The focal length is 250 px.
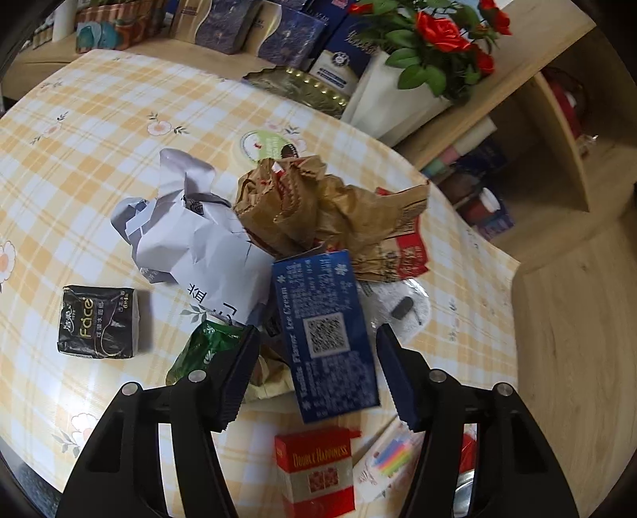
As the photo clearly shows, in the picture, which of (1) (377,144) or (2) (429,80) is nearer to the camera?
(2) (429,80)

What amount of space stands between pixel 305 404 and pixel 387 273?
0.405 ft

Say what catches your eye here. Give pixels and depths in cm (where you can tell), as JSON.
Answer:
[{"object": "black tissue pack", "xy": [100, 321]}, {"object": "red cigarette box", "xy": [315, 470], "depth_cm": 13.4}, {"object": "blue ice-cream box", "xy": [327, 335], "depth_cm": 11.2}, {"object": "green wrapper", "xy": [199, 351], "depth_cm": 12.6}, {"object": "brown paper bag", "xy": [319, 215]}, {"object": "table", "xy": [80, 132]}]

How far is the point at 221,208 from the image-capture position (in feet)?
0.40

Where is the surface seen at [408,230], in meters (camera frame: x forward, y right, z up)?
(0.181, 0.071, 0.026)

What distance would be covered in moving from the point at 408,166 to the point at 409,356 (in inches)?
16.78

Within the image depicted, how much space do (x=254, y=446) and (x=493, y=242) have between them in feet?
2.57

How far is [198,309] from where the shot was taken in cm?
16.9

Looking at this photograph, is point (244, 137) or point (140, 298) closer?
point (140, 298)

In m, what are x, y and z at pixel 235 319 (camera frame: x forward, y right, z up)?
(0.136, -0.048, -0.032)

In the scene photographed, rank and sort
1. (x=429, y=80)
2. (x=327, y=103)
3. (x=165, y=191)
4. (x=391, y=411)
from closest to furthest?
(x=165, y=191)
(x=391, y=411)
(x=429, y=80)
(x=327, y=103)

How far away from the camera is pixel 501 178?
0.64 m

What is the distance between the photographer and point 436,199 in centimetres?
44.4

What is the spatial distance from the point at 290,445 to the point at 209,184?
0.18m

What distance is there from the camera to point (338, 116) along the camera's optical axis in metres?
0.46

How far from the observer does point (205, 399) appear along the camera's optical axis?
0.07 meters

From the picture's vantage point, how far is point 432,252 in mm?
363

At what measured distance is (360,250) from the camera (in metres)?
0.17
